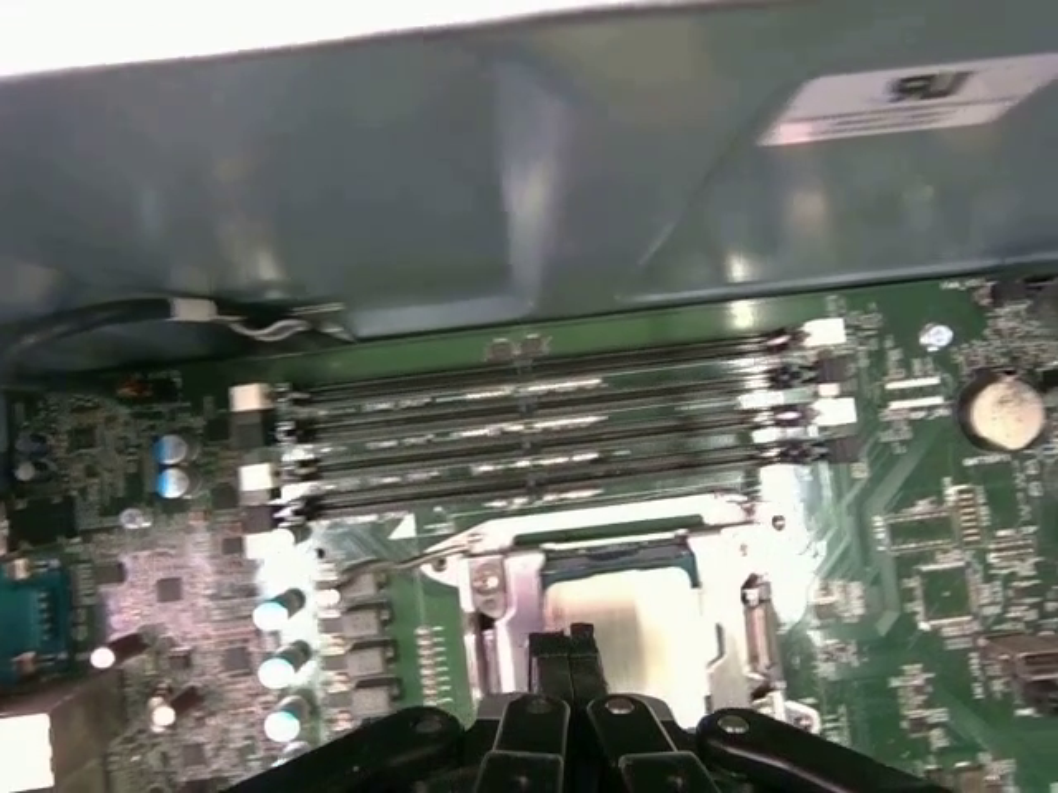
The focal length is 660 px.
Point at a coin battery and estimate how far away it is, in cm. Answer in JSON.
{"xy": [1000, 415], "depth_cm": 17.8}
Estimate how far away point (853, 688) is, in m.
0.180
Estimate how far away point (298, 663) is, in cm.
17.4
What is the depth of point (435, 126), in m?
0.074
